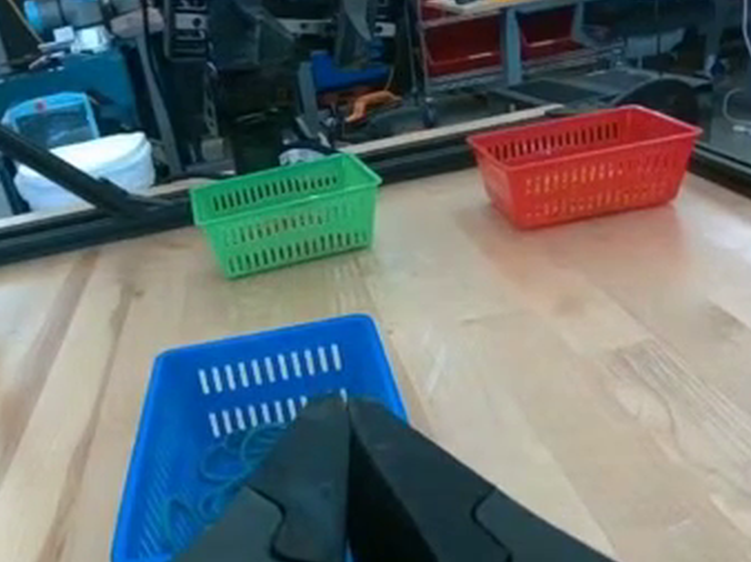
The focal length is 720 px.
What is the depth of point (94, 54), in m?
2.539
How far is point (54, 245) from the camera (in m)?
0.739
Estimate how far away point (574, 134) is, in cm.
63.3
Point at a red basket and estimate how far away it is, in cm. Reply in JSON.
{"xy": [585, 165], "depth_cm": 53.9}
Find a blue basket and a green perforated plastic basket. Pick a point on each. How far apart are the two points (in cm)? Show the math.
Blue basket: pixel (229, 385), depth ≈ 37.7 cm
Green perforated plastic basket: pixel (285, 216), depth ≈ 57.0 cm
Gap in the image plane ≈ 11.4 cm
Depth gap = 57.0 − 37.7 = 19.3 cm
Distance = √(gap in the image plane² + depth gap²) = √(11.4² + 19.3²) = 22.4 cm
